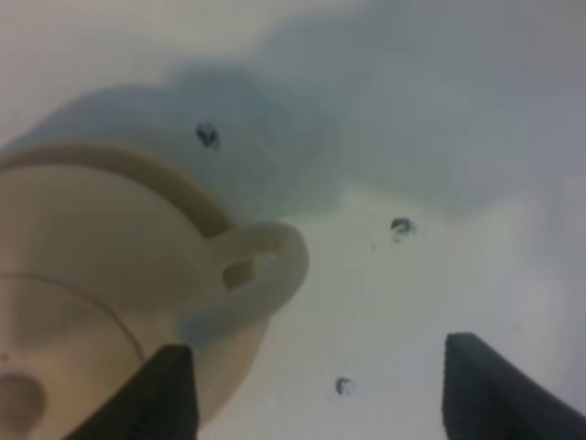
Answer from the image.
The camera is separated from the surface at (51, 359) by 128 mm.
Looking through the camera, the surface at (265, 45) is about 172 mm away.
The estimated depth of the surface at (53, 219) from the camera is 138 mm.
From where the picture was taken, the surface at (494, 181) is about 185 mm away.
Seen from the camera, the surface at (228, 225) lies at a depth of 182 mm.
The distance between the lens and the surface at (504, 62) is 177 mm.
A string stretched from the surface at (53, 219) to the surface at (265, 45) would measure 81 mm.
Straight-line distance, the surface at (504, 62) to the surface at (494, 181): 38 mm.
